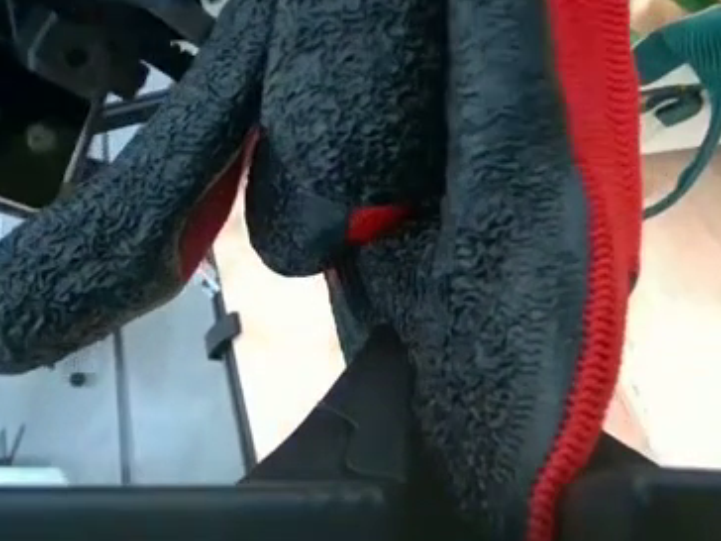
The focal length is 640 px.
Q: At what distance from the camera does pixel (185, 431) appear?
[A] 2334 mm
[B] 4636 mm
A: [A] 2334 mm
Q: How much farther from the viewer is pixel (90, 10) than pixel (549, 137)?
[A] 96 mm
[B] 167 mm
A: [A] 96 mm
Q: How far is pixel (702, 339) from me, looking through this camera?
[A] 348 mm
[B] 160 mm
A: [A] 348 mm
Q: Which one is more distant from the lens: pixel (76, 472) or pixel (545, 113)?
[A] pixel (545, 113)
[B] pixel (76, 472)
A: [B] pixel (76, 472)
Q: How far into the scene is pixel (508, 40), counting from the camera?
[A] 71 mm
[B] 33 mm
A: [A] 71 mm
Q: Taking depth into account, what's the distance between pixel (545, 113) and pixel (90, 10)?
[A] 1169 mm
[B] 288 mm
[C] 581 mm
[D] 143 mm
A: [D] 143 mm
